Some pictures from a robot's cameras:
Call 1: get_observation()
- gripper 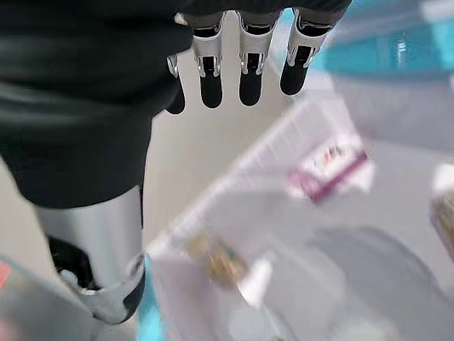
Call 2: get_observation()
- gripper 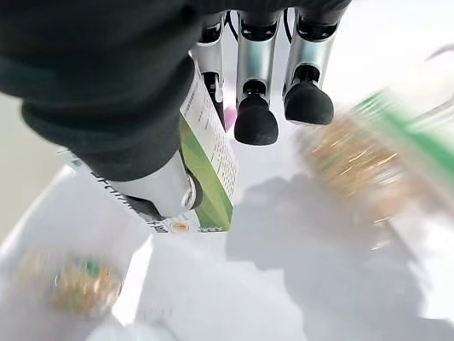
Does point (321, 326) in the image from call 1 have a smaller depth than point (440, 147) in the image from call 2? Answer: No.
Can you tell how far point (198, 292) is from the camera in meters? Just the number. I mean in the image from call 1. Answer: 0.374
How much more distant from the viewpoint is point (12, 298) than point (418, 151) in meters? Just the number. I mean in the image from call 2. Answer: 0.077
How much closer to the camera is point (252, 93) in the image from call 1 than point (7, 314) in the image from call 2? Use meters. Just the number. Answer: 0.090
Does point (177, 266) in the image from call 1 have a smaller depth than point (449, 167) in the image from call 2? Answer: No.
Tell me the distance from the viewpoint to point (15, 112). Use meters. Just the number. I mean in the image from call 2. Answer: 0.494
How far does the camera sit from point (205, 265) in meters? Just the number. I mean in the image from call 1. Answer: 0.405
